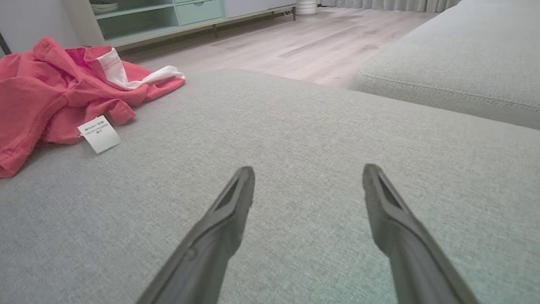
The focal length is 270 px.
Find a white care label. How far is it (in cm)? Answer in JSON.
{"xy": [98, 132], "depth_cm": 25.8}
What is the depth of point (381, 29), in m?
2.433
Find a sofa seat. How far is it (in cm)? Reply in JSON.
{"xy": [514, 61], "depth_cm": 46.6}
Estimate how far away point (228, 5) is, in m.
2.256
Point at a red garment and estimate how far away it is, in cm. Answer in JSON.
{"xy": [47, 91], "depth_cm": 26.5}
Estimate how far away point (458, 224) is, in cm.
15.8
